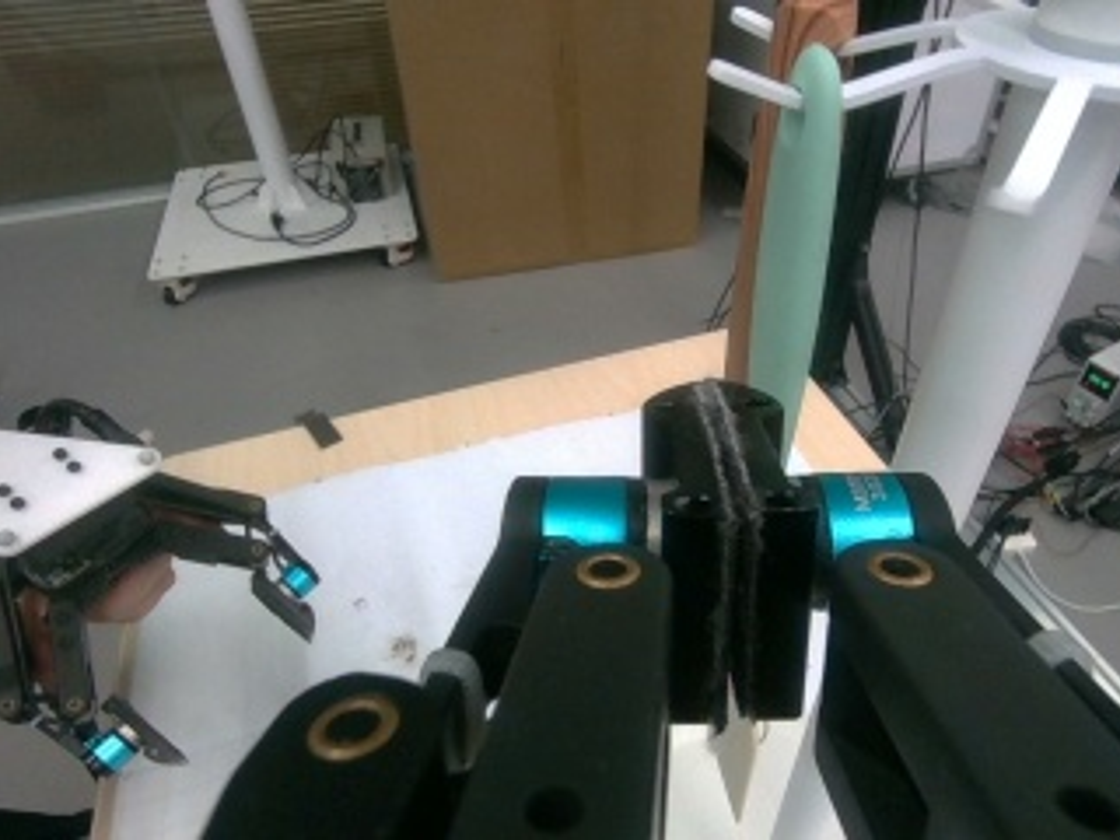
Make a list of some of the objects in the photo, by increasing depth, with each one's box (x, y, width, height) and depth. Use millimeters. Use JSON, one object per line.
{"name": "cardboard box", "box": [388, 0, 322, 280], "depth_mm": 1829}
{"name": "white wheeled base", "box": [147, 161, 269, 143], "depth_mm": 1969}

